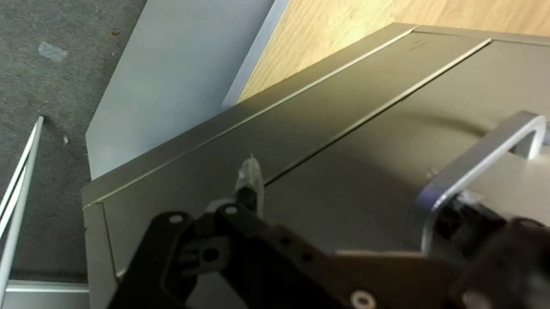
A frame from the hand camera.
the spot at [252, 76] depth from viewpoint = 32.3 cm
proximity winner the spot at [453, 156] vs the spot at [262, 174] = the spot at [453, 156]
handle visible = yes
